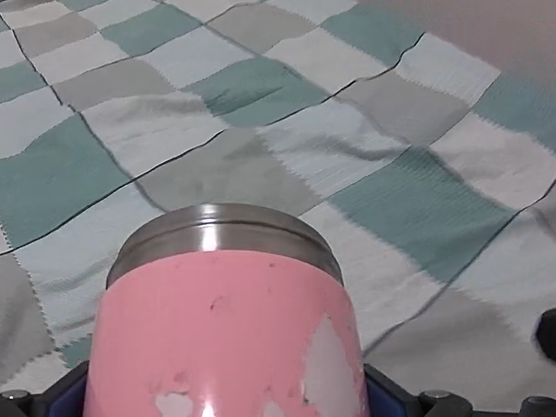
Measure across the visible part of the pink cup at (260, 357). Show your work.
True size: about 6.9 cm
Edge pixels: (91, 354), (362, 360)
Size in the image = sqrt((362 - 91)^2 + (360 - 354)^2) = 271 px
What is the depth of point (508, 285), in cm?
26.5
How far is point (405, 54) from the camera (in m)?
0.464
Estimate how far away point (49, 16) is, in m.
0.607
